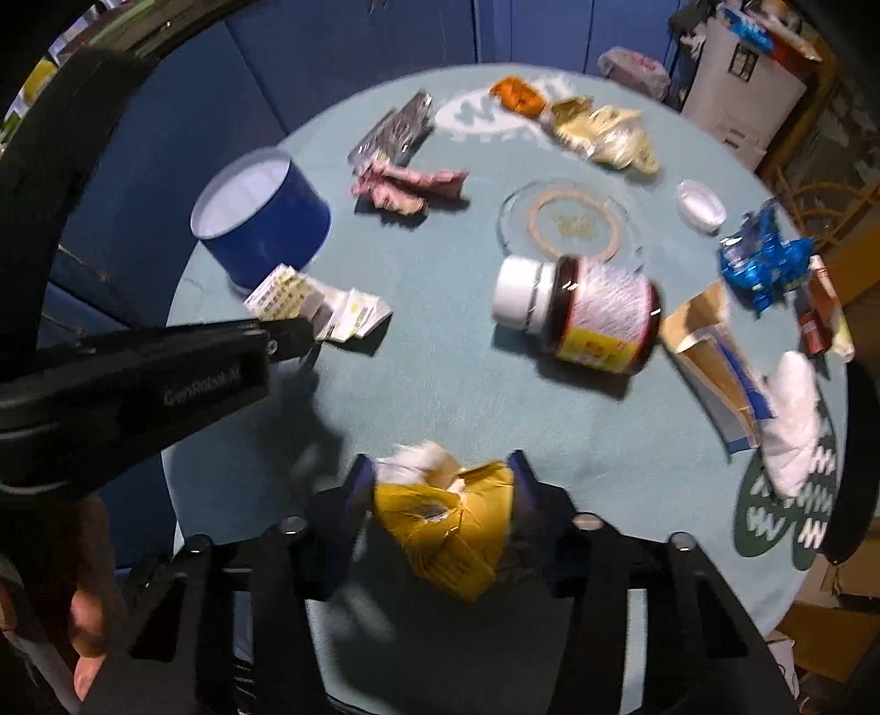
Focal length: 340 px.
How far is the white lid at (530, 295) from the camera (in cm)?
13.0
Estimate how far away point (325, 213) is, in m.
0.183
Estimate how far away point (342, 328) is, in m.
0.156
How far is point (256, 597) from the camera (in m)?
0.052
